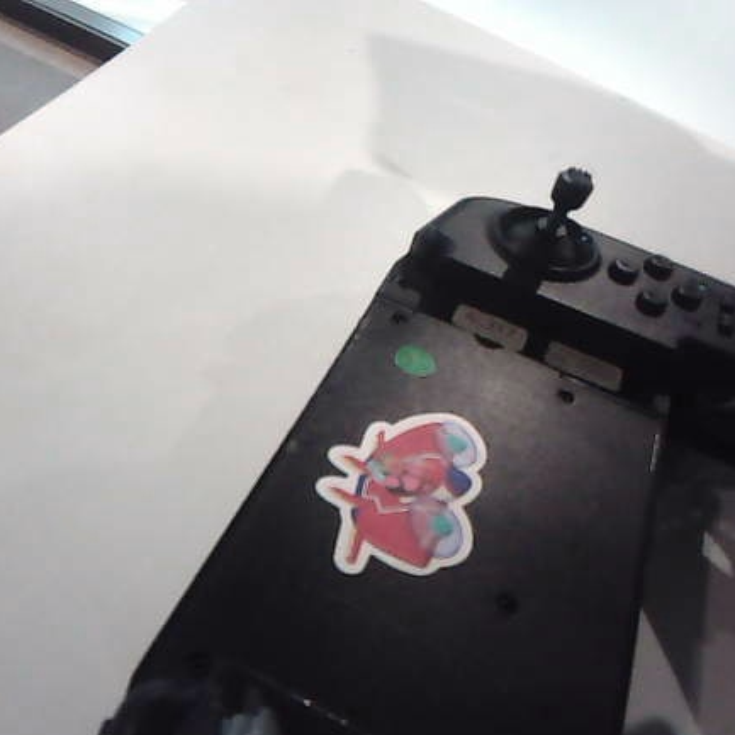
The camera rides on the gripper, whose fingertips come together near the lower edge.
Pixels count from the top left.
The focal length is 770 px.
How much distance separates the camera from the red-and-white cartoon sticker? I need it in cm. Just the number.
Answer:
16.1
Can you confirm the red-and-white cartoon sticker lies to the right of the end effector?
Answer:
Yes.
